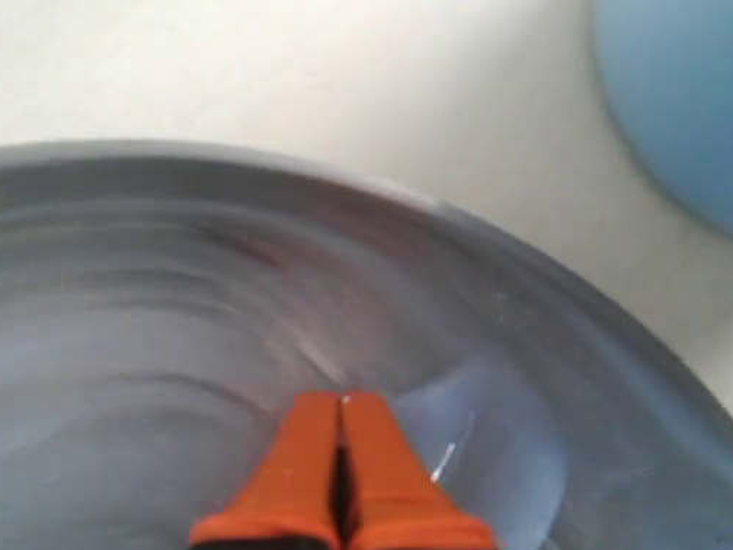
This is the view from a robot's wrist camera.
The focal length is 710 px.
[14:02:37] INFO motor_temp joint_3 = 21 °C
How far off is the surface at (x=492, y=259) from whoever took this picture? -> Approximately 129 millimetres
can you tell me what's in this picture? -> it's a blurry close-up of gripper fingers over a round, shiny grey metal-looking dish on a pale surface, with part of another object at the edge.
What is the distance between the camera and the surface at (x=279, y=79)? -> Approximately 125 millimetres
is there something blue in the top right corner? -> yes, part of a smooth blue object shows in the top right corner.
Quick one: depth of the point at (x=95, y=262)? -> Approximately 118 millimetres
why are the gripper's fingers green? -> they aren't green, the gripper's fingers are orange.
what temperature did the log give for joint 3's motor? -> 21 °c
